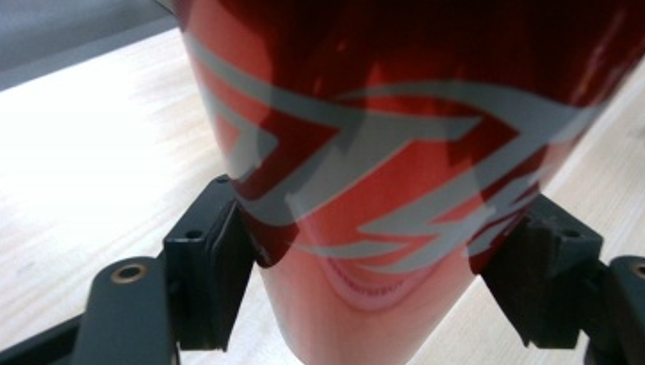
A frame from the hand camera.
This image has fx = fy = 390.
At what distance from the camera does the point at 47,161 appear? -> 0.306 meters
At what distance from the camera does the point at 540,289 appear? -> 0.074 meters
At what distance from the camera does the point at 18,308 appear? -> 0.233 meters
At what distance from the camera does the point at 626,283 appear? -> 0.061 meters
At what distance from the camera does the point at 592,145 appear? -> 0.335 meters
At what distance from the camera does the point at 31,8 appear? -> 1.750 meters
